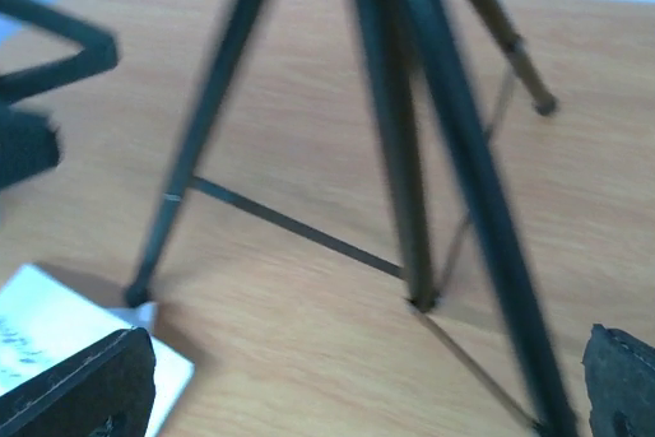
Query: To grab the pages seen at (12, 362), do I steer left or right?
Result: left
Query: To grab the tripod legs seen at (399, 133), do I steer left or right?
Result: right
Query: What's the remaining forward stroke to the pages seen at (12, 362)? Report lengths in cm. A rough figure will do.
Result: about 16 cm
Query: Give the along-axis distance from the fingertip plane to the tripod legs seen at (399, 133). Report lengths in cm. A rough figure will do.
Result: about 12 cm
